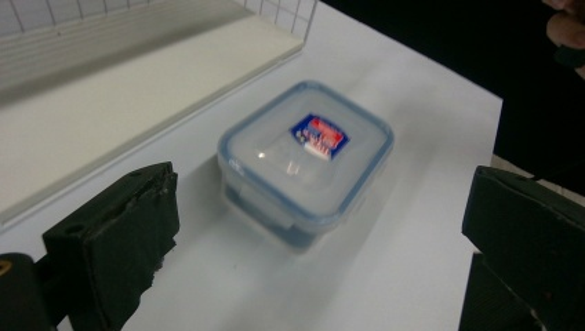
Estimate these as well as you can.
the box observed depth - 197 mm
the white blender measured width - Not in the image
